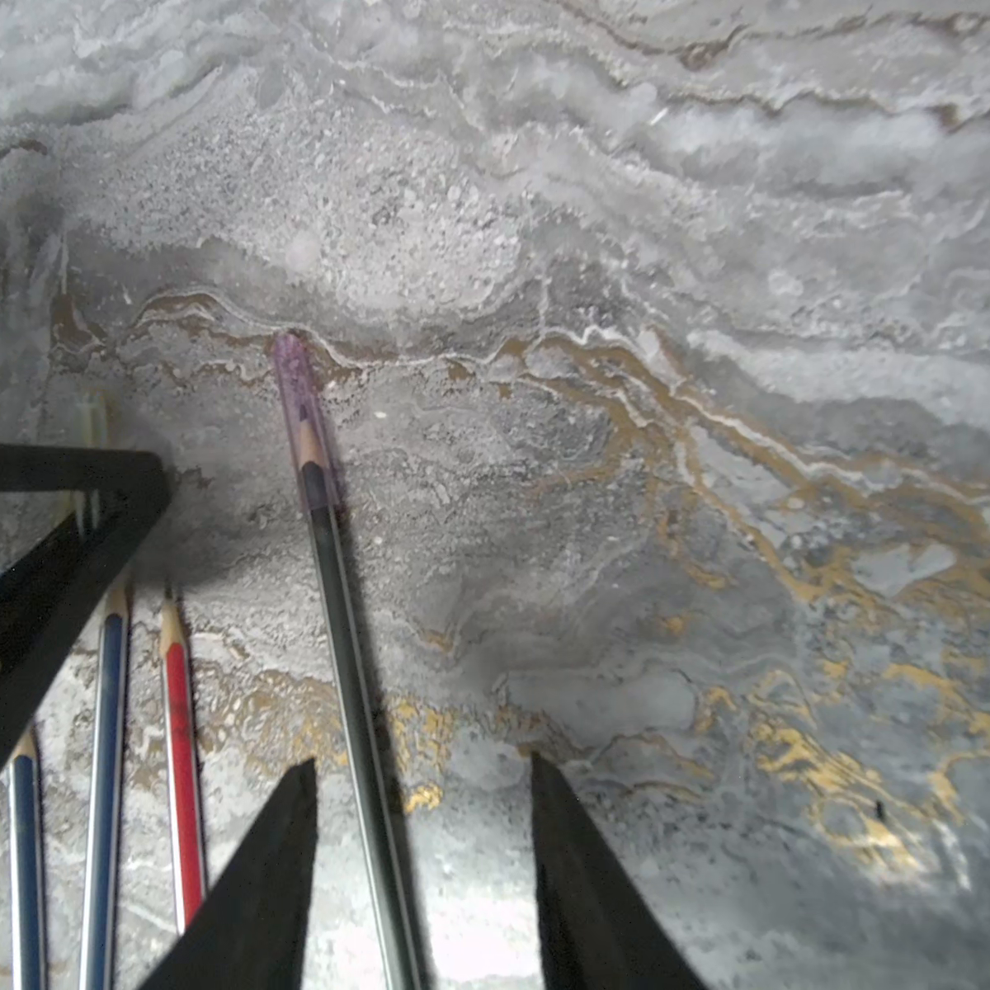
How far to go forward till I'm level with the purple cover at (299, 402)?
8.7 cm
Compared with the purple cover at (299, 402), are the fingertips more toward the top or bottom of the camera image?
Bottom
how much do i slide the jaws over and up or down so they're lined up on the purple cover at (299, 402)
Left: 3.8 cm and up: 3.7 cm
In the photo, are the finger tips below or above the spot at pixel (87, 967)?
Above
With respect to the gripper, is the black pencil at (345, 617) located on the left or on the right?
Left
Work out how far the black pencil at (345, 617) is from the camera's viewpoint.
14.1 cm
